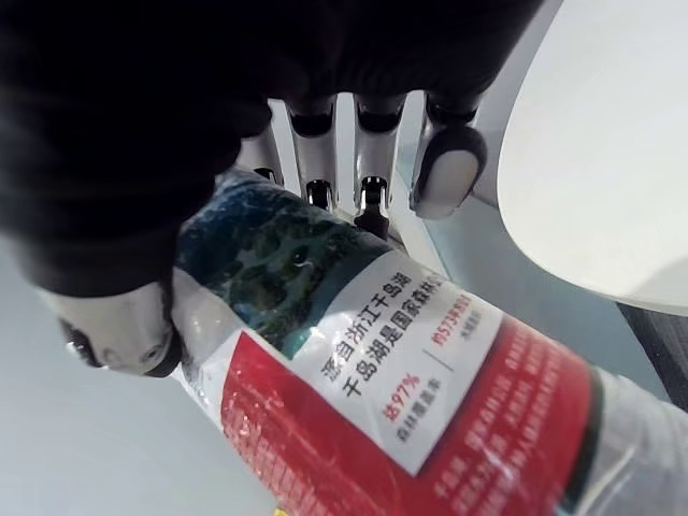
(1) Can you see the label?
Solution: yes
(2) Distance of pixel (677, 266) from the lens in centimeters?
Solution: roughly 16.6 cm
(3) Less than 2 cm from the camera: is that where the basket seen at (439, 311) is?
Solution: I can't spot any basket.
